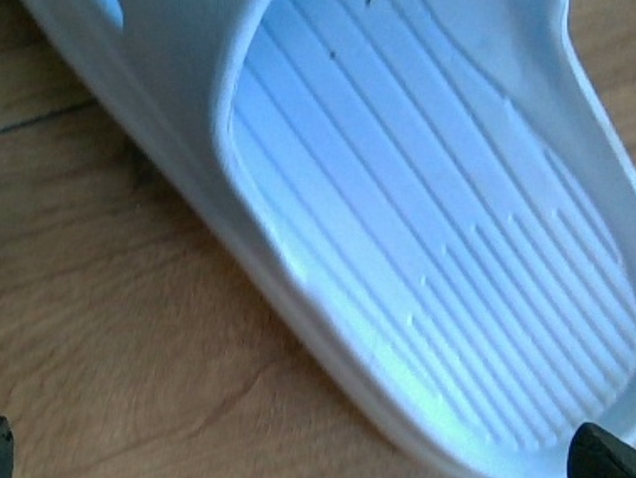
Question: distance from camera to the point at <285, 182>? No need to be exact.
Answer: 15 cm

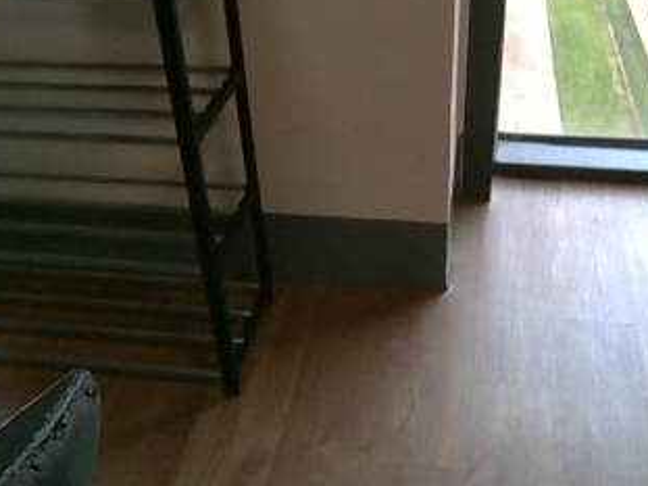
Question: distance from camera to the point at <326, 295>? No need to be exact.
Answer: 118 cm

